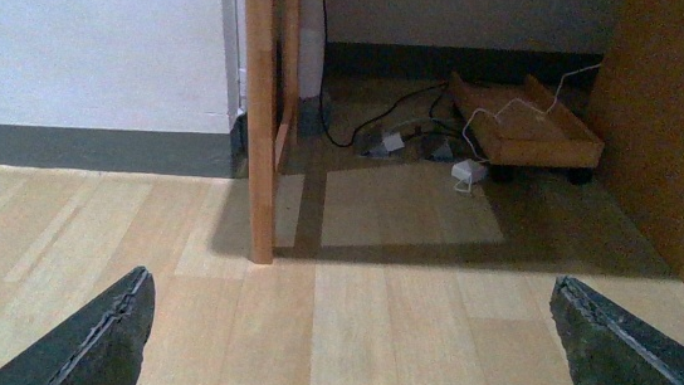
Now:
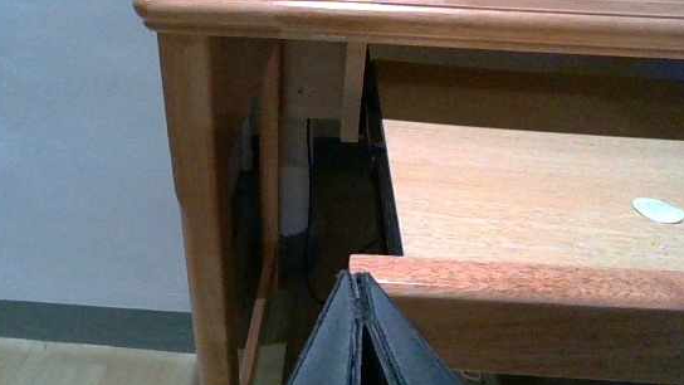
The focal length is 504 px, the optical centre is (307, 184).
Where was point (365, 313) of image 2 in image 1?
on the gripper
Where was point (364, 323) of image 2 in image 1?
on the gripper
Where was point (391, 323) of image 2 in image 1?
on the gripper
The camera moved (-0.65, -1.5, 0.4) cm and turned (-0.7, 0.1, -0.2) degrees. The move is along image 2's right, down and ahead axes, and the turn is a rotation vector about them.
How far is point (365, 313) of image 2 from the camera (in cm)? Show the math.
Match in image 1: it moves with the camera, so can't triangulate
Depth ≈ 8.5 cm
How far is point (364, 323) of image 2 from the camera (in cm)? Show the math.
Match in image 1: it moves with the camera, so can't triangulate
Depth ≈ 8.3 cm
